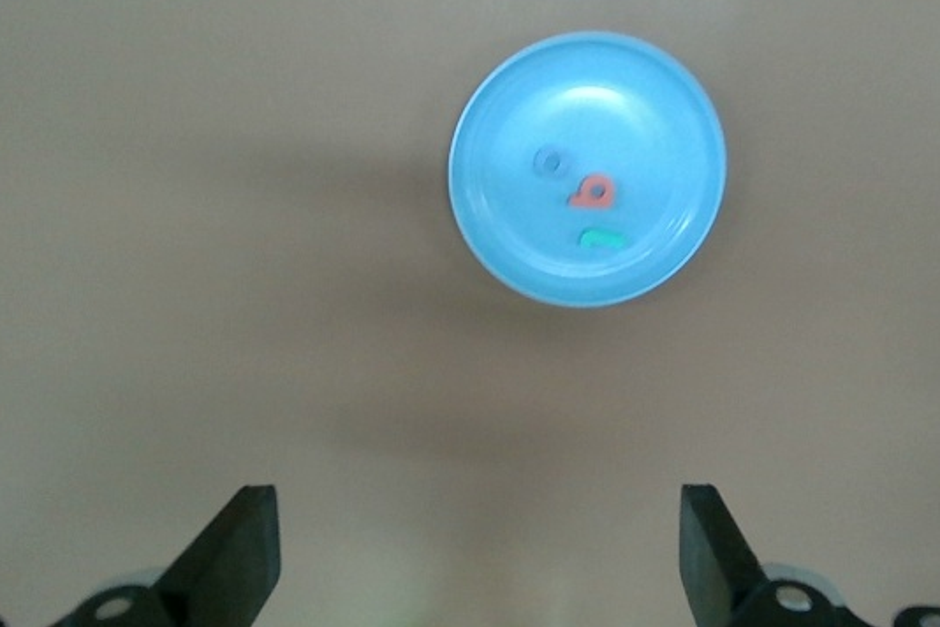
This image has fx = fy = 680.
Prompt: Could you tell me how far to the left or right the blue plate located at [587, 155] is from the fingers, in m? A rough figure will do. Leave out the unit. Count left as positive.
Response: -0.06

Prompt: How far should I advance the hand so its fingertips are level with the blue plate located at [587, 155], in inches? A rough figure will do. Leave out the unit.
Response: 14

